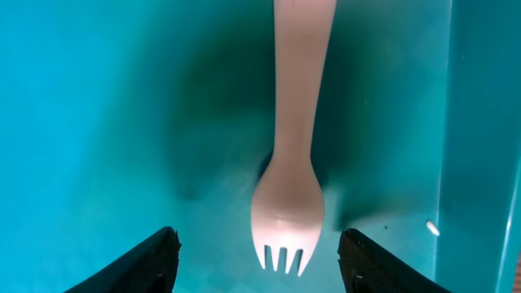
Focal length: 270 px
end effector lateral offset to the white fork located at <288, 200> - Right: 1.1cm
